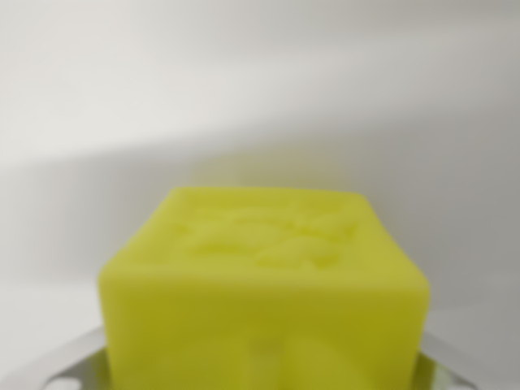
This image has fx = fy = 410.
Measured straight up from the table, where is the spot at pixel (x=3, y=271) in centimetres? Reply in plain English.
Measured up from the table, the spot at pixel (x=3, y=271) is at 0.0 centimetres.
